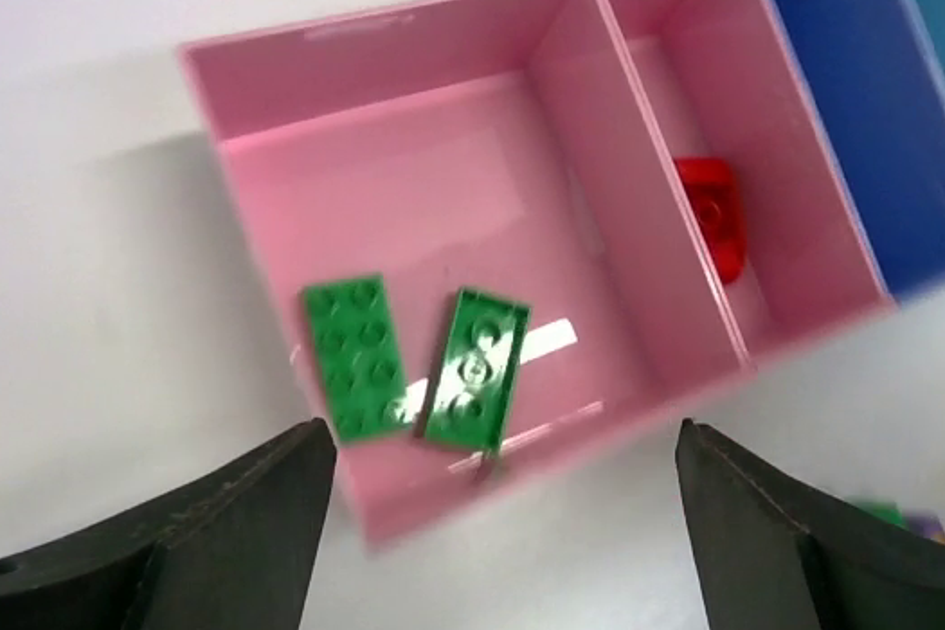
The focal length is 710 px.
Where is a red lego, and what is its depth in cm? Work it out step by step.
Location: (715, 216)
Endpoints: (700, 158), (744, 270)
Size in pixels = sqrt((744 - 700)**2 + (270 - 158)**2) = 120 px
Physical size ~ 5.6 cm
Depth = focal length * physical size / size in pixels = 710 * 5.6 / 120 = 33.1 cm
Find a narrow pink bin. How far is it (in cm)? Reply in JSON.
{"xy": [672, 81], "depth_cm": 34.7}
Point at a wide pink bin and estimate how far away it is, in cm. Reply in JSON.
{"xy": [402, 153], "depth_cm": 30.3}
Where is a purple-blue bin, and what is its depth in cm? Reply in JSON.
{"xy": [852, 99], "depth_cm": 35.1}
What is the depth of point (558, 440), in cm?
28.0
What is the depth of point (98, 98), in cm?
27.1
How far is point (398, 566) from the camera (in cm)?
28.1
